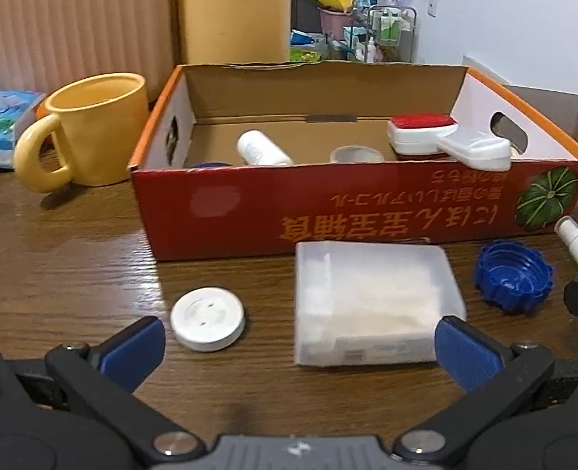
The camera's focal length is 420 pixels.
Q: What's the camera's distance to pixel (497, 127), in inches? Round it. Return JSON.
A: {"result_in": 15}
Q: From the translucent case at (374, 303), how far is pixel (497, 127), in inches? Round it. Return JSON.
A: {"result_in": 11}
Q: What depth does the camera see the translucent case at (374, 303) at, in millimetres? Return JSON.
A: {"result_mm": 198}
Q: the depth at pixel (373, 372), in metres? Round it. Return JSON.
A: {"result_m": 0.21}
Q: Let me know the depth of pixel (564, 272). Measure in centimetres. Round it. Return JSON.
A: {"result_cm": 26}
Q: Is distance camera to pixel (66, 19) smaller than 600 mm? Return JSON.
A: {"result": true}
